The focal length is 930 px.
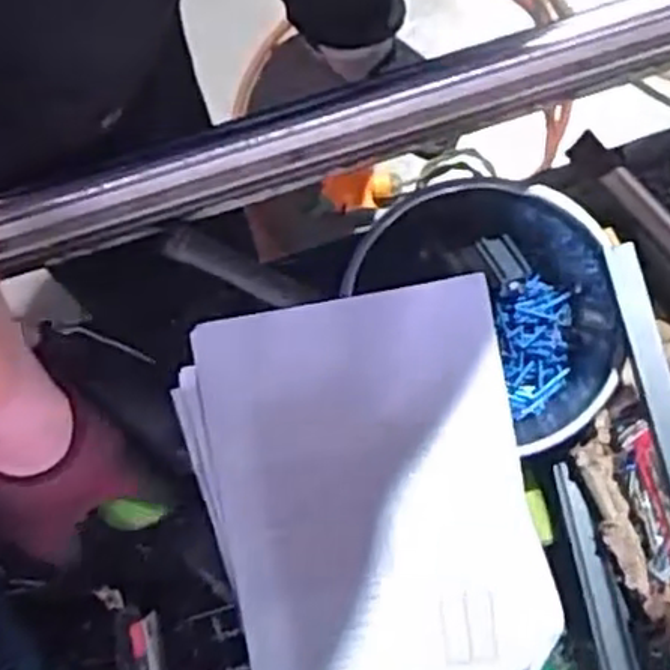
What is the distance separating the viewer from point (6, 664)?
23.32 inches

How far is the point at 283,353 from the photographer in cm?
66.5

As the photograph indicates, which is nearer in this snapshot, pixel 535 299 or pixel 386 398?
pixel 386 398

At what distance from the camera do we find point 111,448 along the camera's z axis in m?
0.58

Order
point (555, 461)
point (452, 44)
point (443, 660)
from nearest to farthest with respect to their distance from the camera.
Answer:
point (443, 660), point (555, 461), point (452, 44)

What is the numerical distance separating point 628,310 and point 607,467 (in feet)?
0.39

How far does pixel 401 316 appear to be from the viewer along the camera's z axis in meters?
0.66

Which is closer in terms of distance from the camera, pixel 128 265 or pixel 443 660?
pixel 443 660

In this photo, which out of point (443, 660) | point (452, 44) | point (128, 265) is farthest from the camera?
point (452, 44)

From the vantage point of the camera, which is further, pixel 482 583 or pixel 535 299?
pixel 535 299

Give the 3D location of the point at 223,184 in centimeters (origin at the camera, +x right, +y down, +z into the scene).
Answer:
(-7.3, -9.9, 62.1)

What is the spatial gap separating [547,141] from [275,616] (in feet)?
3.25

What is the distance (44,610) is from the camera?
0.67 m

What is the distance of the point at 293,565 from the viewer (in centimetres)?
64.5

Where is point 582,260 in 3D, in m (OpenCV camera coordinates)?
(0.201, -0.060, 0.744)

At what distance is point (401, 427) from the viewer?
0.66 m

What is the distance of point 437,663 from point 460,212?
1.132 ft

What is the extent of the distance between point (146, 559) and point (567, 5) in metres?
1.09

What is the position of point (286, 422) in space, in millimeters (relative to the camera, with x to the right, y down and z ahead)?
(-34, 63, 663)

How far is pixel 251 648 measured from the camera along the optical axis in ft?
2.06

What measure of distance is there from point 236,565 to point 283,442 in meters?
0.09

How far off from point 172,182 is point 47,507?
0.741 ft

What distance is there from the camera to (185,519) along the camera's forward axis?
29.42 inches
